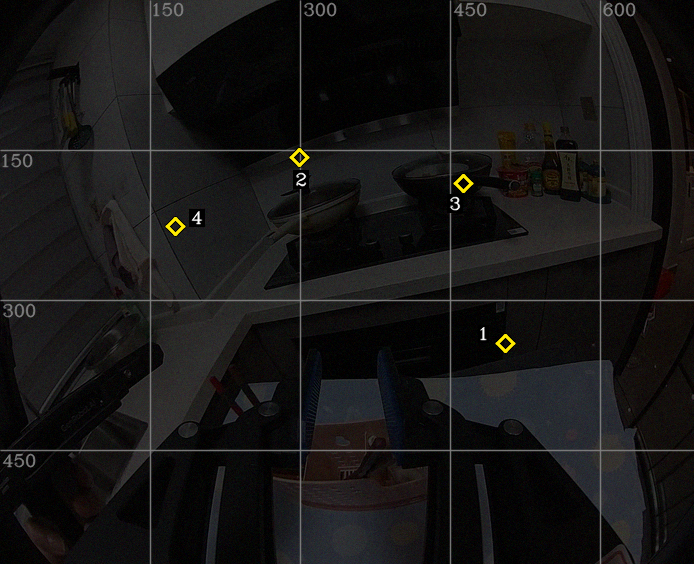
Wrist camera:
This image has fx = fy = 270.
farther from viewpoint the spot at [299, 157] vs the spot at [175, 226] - the spot at [299, 157]
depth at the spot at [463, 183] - 63cm
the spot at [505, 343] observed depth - 67cm
